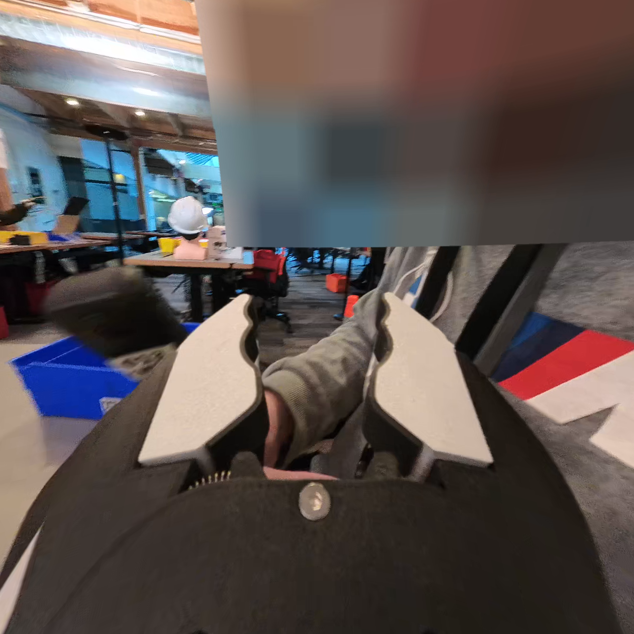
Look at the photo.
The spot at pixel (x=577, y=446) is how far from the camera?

11.7cm.

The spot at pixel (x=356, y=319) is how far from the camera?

38.1cm.

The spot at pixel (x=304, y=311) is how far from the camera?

349.6cm.

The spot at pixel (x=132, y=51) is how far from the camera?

279.9cm.

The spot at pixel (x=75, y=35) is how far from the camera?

265.9cm.

